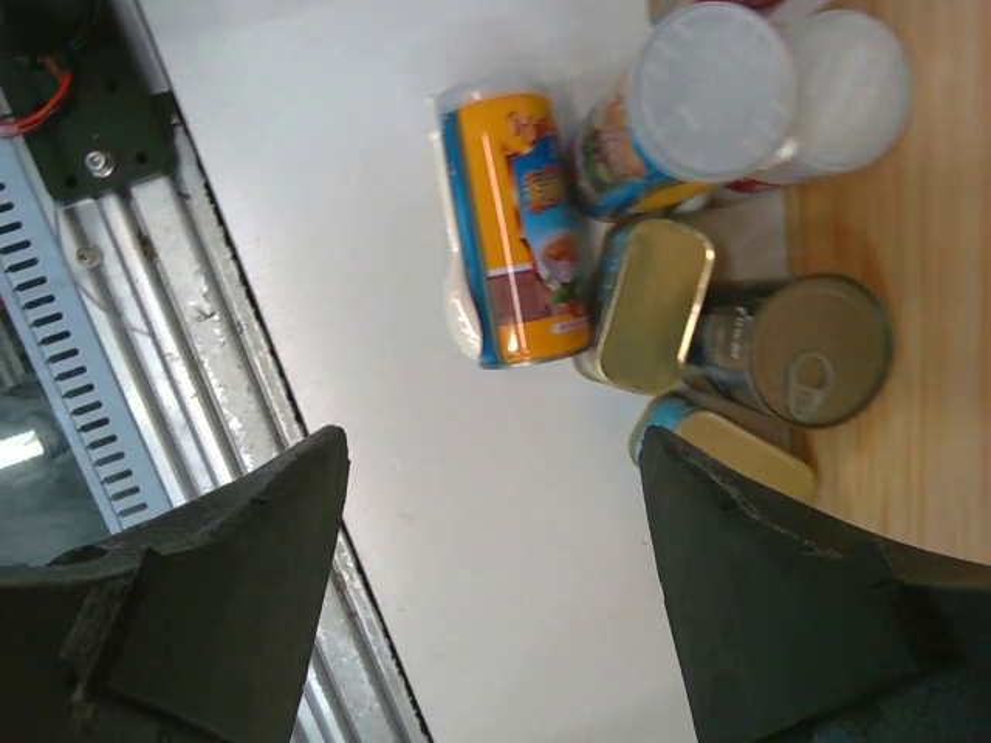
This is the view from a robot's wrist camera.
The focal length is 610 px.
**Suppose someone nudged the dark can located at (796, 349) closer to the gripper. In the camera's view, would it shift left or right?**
left

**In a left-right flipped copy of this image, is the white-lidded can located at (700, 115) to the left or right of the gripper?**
left

